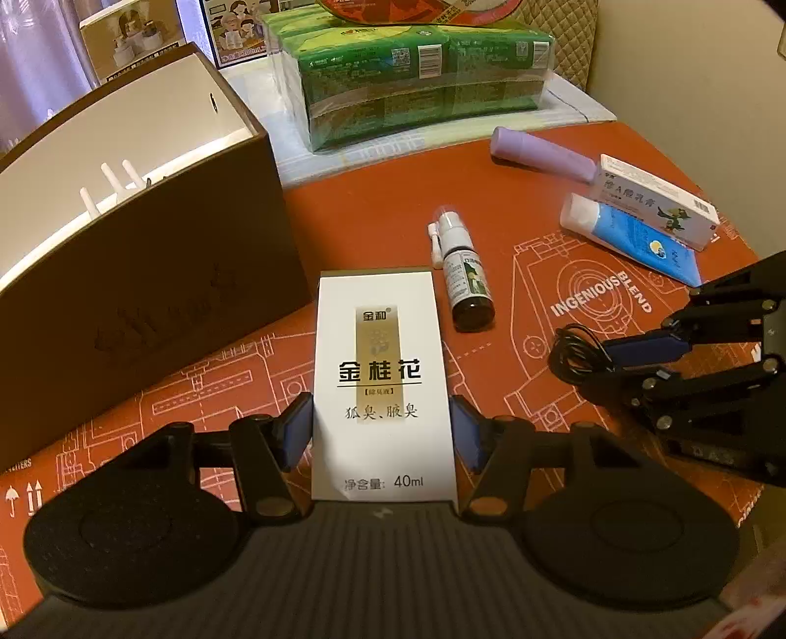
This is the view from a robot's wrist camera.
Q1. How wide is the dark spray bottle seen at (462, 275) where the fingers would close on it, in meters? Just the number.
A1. 0.024

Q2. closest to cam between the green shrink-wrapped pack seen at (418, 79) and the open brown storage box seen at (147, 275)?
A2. open brown storage box

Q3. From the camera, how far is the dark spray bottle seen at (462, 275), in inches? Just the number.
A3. 8.0

